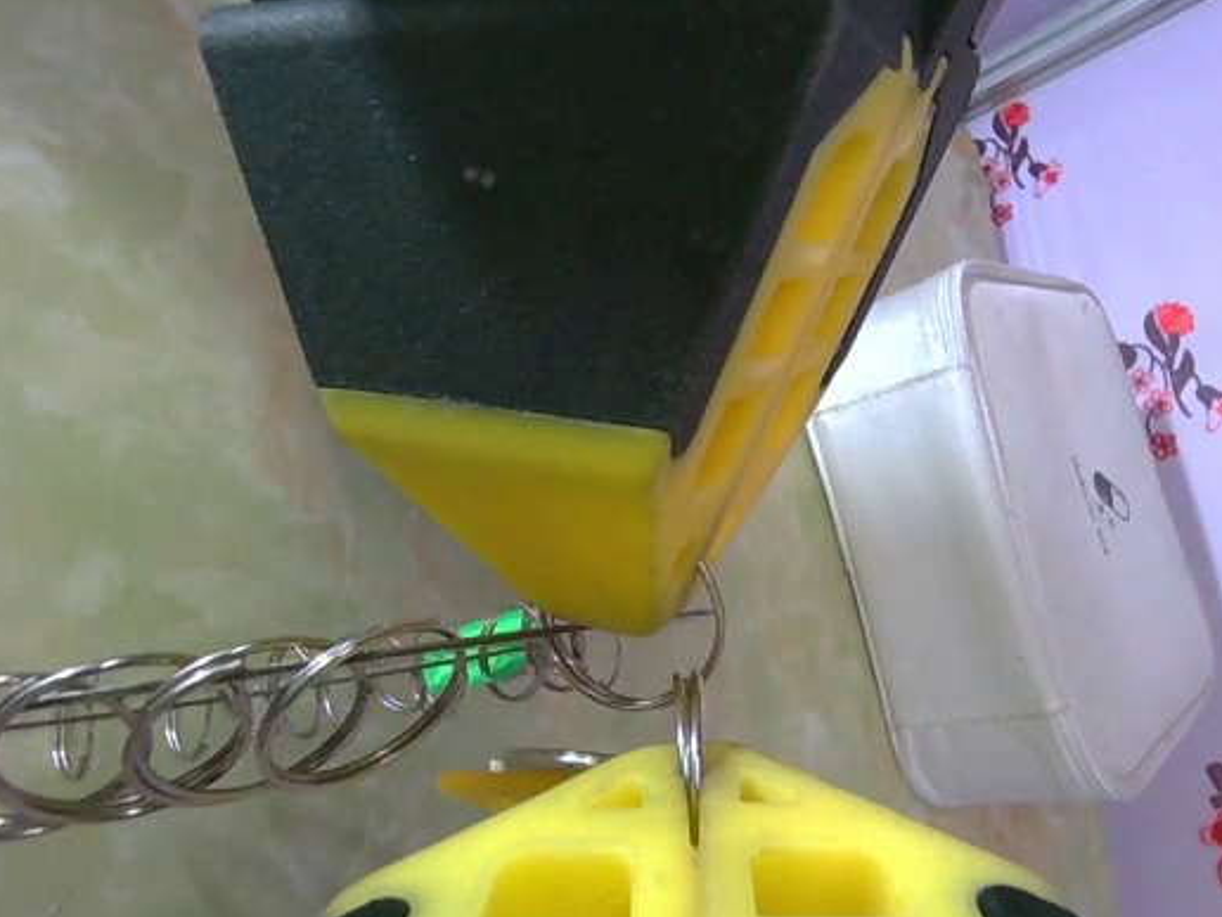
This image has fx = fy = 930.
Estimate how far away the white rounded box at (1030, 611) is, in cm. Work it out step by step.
Physical size ≈ 23.8 cm
Opposite edges: (940, 276), (1081, 800)
Apparent size = √((1081 - 940)² + (800 - 276)²) = 543 px
Depth = focal length × physical size / apparent size = 930 × 23.8 / 543 = 40.8 cm
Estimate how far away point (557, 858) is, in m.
0.071
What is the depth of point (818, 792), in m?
0.079
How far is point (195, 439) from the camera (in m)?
0.246
